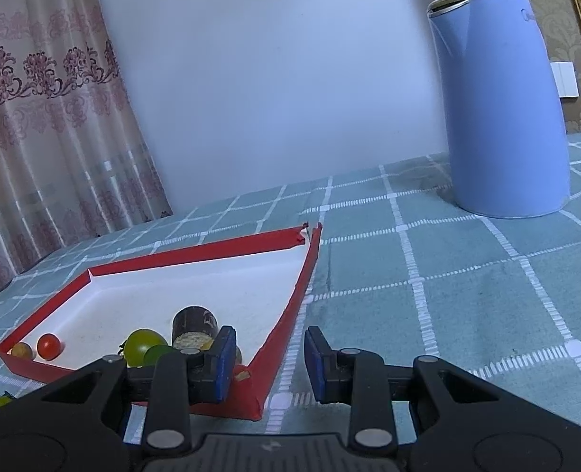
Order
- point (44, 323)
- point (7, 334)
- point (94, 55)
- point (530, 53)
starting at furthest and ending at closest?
point (94, 55) → point (7, 334) → point (44, 323) → point (530, 53)

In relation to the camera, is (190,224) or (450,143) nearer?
(450,143)

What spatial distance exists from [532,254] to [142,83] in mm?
1401

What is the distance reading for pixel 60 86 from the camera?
1.084 metres

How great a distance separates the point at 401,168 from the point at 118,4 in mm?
1324

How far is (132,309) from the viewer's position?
1.135 ft

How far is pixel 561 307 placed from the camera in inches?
7.01

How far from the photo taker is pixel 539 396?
132 millimetres

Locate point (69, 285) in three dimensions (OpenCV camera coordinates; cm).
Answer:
(-28.2, 6.2, 39.0)

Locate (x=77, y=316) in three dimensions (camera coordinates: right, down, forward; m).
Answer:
(-0.262, 0.098, 0.373)

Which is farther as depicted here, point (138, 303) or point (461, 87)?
point (138, 303)

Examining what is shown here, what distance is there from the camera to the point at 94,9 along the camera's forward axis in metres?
1.117

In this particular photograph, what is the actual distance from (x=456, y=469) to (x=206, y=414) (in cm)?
17.8

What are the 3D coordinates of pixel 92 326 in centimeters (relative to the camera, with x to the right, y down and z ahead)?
(-21.3, 9.7, 33.3)

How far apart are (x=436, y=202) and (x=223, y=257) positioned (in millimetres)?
249

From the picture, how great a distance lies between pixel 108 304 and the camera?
376 millimetres

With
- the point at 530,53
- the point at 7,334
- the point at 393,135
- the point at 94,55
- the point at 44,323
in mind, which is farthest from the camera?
the point at 94,55

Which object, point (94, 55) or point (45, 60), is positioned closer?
point (45, 60)

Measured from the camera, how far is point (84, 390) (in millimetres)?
72

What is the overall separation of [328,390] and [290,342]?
0.149 meters

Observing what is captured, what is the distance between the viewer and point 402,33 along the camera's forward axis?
827 mm

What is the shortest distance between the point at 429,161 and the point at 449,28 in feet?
0.989

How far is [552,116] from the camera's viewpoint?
262 millimetres
